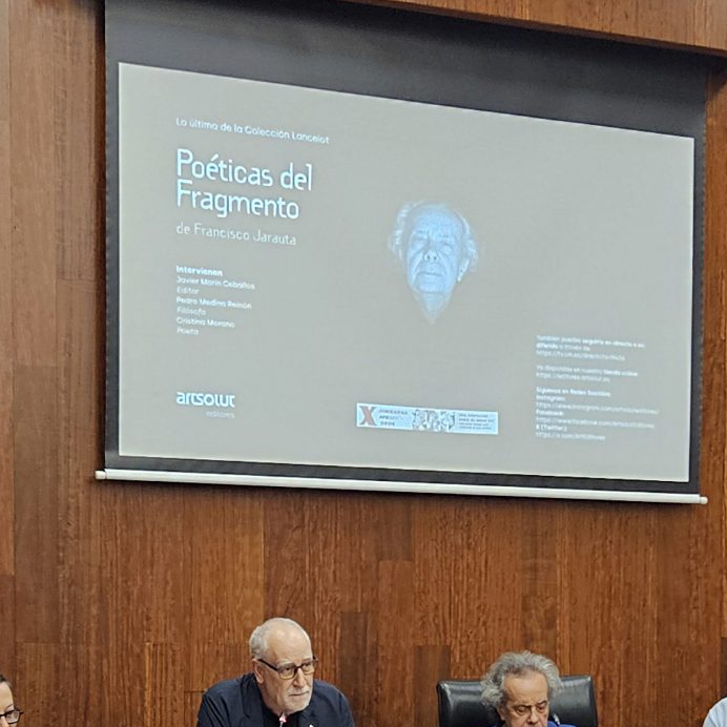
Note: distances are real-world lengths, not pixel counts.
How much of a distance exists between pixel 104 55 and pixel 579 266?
1713 millimetres

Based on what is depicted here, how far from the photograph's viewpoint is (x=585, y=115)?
5.83 m

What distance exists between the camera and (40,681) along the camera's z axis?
4.99 metres

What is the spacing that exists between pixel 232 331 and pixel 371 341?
1.52 feet

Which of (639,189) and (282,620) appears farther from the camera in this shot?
(639,189)

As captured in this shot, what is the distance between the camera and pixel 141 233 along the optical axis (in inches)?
204

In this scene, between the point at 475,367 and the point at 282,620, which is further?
the point at 475,367

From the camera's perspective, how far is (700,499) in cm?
590

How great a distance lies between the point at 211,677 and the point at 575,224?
1.90 meters

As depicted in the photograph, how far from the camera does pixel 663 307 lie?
592 cm

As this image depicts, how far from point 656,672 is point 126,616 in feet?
6.06

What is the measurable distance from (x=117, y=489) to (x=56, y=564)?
11.0 inches

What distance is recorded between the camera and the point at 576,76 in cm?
582

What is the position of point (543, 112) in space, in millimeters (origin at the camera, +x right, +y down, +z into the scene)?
(596, -829, 5773)

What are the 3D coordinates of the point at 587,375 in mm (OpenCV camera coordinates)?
(743, 40, 5787)

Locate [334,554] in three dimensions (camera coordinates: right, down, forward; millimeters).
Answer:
(-89, 589, 5415)

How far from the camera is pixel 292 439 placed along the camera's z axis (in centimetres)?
534

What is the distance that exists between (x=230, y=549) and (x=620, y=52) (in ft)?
6.99

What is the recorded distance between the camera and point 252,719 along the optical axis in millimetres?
4516

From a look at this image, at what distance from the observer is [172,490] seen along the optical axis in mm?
5215
